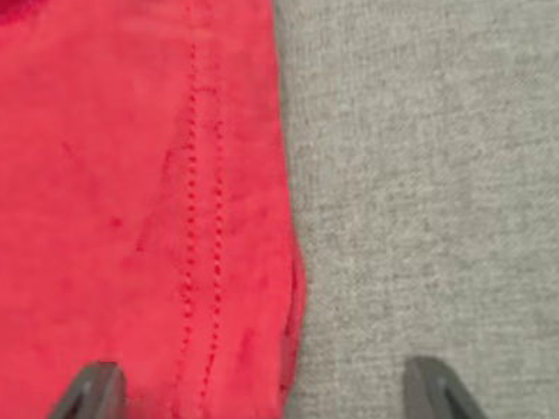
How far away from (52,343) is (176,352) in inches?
0.97

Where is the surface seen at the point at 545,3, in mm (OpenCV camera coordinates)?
(52, -39, 148)

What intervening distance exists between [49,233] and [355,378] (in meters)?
0.06

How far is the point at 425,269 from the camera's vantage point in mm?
117

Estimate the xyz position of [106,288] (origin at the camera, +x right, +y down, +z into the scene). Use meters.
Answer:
(-0.031, 0.014, 0.122)

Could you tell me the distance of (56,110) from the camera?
0.445 feet

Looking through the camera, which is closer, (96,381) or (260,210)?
(96,381)

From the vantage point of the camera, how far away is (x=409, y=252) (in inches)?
4.72

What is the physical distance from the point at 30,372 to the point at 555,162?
0.320 ft

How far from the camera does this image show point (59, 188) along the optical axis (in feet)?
0.43

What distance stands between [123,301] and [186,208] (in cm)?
2.0

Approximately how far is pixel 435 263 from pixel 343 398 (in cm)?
2.7

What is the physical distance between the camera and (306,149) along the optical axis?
0.14 metres

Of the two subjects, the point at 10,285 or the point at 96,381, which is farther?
the point at 10,285

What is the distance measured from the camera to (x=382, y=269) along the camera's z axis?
0.12 meters

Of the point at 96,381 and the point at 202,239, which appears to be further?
the point at 202,239

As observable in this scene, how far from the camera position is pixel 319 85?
0.481 feet

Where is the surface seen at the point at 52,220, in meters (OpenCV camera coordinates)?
(-0.042, 0.002, 0.129)

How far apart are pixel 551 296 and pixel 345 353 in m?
0.03

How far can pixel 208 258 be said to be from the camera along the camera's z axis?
0.392ft

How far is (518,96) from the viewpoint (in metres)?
0.14
